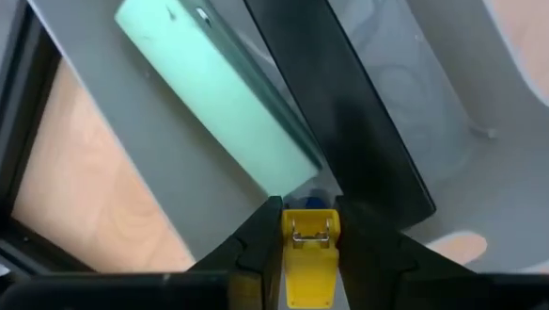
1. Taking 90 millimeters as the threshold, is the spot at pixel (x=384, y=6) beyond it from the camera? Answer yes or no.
Yes.
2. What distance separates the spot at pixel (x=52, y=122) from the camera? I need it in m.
Approx. 0.210 meters.
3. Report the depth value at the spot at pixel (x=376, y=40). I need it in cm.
Approx. 16.0 centimeters.
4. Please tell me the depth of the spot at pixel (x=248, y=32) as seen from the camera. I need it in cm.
Approx. 17.1 centimeters.
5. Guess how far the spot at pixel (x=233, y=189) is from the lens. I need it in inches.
Approx. 6.0 inches.
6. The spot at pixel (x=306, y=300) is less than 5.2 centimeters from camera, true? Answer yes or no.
No.
